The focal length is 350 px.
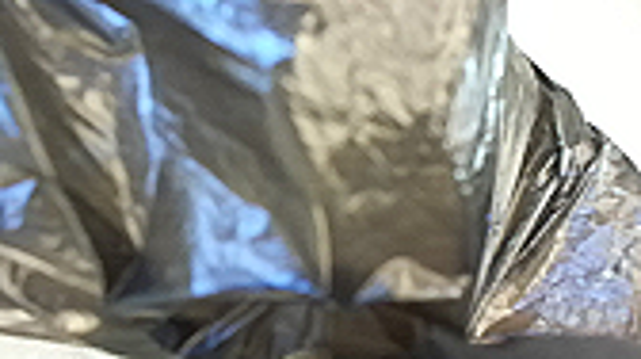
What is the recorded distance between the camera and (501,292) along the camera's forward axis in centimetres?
12.1

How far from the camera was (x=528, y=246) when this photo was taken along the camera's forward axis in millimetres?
123

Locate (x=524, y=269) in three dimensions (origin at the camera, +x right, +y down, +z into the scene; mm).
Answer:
(73, 32, 124)

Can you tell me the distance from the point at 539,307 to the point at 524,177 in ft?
0.159

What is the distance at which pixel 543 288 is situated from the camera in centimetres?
12.7

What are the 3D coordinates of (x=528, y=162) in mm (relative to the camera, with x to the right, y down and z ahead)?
(75, -6, 125)

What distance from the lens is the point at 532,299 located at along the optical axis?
12.6cm

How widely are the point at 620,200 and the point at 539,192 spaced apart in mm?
46

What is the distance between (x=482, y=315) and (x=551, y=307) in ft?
0.105

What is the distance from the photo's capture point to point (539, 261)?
12.6 centimetres

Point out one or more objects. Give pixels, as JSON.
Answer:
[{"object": "trash bag", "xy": [391, 143]}]

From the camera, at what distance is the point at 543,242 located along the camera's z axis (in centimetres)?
12.6

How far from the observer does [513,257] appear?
12.0 cm

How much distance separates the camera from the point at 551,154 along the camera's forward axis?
0.127 meters
